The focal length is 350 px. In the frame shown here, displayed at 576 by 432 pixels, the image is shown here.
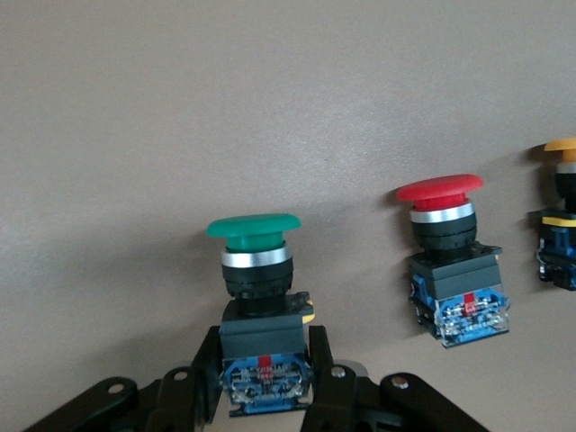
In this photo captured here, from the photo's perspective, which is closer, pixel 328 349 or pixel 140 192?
pixel 328 349

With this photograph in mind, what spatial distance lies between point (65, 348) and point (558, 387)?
0.886 ft

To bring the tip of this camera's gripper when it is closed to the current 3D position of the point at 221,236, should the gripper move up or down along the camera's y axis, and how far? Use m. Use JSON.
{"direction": "up", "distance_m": 0.052}

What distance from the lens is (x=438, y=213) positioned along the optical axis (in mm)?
157

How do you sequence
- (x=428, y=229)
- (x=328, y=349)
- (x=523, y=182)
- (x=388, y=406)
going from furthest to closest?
(x=523, y=182), (x=428, y=229), (x=328, y=349), (x=388, y=406)

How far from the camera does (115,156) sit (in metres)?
0.173

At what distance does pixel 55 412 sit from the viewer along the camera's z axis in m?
0.097

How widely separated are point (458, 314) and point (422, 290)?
0.019 meters

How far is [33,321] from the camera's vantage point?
0.174 m

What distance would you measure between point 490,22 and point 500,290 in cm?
13.9

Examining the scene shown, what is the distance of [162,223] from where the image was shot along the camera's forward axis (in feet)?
0.579

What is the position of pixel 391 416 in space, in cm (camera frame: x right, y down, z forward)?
(3.0, 5.9, 10.2)

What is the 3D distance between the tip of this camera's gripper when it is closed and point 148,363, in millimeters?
66

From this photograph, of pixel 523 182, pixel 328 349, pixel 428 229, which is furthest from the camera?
pixel 523 182

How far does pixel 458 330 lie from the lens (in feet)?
0.529

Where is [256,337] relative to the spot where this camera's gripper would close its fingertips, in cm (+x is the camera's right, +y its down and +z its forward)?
(-0.2, -1.4, -3.1)

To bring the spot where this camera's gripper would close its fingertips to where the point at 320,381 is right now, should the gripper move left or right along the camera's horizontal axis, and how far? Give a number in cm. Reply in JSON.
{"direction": "right", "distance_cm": 2.1}

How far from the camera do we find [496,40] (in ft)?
0.604

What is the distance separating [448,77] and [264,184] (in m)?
0.113

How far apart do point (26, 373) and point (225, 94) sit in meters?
0.174

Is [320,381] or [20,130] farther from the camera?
[20,130]

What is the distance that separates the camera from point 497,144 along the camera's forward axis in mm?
187

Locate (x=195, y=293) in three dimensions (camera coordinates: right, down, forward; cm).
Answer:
(-4.9, 3.9, 18.0)

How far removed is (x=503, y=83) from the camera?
18.5cm

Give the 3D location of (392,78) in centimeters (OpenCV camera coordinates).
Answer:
(5.4, -7.2, 18.1)

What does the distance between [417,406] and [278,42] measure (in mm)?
167
